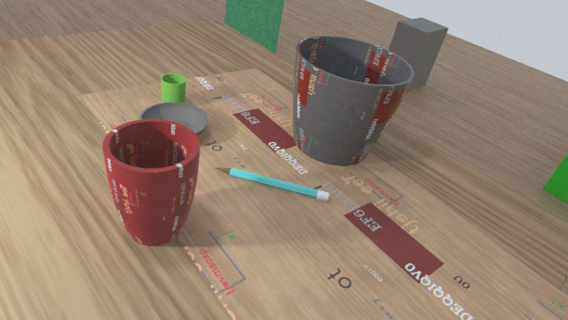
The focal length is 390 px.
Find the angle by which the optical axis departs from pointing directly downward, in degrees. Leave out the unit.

54

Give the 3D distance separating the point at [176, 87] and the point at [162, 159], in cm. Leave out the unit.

19.6

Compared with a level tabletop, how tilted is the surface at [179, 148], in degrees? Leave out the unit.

88

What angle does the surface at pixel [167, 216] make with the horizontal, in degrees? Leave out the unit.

83

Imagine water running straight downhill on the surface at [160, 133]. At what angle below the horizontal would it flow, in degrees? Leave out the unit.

89

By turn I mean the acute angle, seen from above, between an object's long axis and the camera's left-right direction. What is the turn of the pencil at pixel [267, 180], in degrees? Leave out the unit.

11

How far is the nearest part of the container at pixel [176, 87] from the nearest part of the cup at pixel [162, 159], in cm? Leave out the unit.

19.0

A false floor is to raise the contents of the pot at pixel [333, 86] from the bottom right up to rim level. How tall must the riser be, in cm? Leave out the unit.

13.2

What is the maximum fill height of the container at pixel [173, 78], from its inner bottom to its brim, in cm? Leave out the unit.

3.9

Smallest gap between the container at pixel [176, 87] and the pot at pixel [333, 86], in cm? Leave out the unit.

15.8

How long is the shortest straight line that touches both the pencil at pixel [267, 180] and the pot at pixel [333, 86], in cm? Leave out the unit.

6.7

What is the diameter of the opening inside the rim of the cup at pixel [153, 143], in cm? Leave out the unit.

7.1

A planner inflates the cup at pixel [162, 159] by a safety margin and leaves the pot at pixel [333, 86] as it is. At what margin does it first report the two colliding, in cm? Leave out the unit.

17.3

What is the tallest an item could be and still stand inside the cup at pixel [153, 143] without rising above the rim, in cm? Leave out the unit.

9.6

